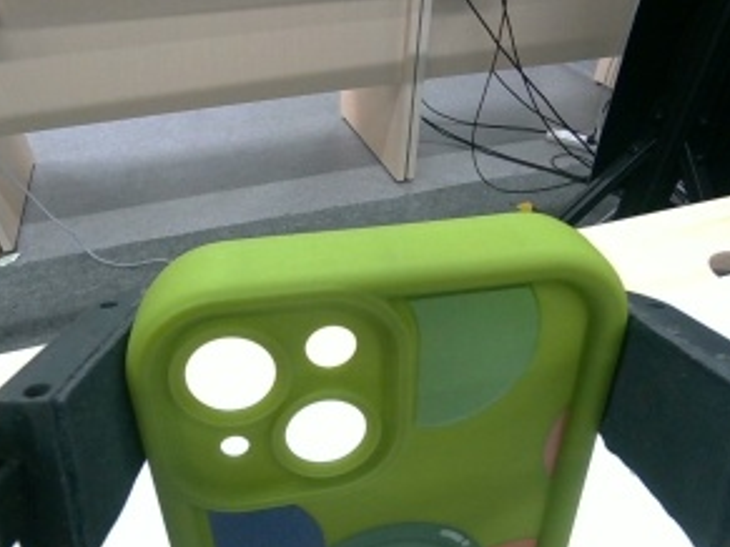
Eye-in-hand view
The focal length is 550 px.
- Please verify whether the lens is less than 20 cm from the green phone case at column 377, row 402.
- Yes.
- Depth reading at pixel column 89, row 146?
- 203.9 cm, roughly.
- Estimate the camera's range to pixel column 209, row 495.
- That's 7.6 cm.
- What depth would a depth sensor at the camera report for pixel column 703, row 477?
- Somewhere near 7.0 cm.
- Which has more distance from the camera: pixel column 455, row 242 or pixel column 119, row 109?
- It would be pixel column 119, row 109.
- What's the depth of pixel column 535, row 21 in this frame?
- Looks like 157.2 cm.
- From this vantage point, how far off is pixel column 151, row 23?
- It's roughly 127.3 cm from the lens.
